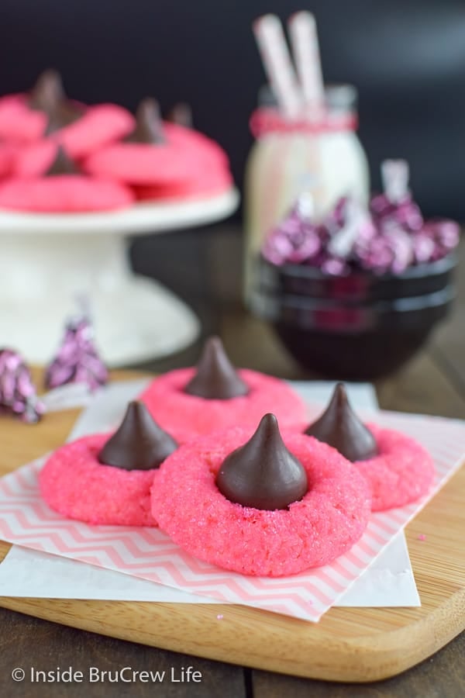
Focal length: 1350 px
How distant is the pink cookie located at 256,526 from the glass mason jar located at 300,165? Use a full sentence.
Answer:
The actual distance between the glass mason jar located at 300,165 and the pink cookie located at 256,526 is close to 275 mm.
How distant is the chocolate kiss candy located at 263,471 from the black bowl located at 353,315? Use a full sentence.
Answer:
The actual distance between the black bowl located at 353,315 and the chocolate kiss candy located at 263,471 is close to 146 mm.
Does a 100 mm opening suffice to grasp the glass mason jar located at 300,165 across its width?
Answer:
Yes
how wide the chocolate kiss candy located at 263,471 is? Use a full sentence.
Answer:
The width of the chocolate kiss candy located at 263,471 is 22 mm.
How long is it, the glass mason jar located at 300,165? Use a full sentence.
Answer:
Judging from the image, the glass mason jar located at 300,165 is about 108 mm long.
